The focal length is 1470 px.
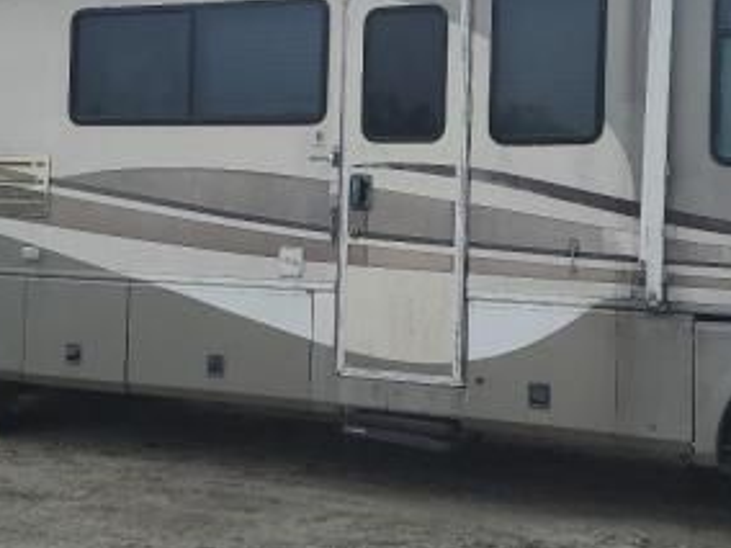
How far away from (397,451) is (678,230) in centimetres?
287

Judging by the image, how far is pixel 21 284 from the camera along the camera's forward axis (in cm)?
915

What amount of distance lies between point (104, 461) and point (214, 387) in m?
0.97

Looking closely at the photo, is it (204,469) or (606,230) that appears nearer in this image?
(606,230)

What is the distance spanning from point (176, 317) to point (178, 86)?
1352mm

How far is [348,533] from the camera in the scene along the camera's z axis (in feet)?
23.7

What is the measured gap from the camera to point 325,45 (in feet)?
26.4

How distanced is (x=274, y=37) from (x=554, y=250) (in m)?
2.07

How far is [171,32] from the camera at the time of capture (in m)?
8.53

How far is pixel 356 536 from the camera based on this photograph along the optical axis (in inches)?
282

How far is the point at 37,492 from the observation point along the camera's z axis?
26.4 ft

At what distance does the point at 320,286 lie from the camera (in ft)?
26.4

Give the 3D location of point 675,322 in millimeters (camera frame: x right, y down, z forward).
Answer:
(1493, 232, 7132)

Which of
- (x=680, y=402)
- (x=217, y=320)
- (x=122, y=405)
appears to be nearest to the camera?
(x=680, y=402)

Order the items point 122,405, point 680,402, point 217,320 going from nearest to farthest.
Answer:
point 680,402
point 217,320
point 122,405

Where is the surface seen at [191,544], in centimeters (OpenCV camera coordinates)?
(-81, 126, 698)

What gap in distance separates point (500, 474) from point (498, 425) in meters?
1.10

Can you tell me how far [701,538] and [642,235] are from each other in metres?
1.48

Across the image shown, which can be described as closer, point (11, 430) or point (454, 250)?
point (454, 250)

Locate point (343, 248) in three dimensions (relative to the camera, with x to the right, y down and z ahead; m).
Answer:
(-0.12, -0.14, 7.98)

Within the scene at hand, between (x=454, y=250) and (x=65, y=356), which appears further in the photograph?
(x=65, y=356)

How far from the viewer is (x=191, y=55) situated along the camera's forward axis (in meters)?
8.48

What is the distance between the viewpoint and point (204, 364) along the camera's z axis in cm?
851
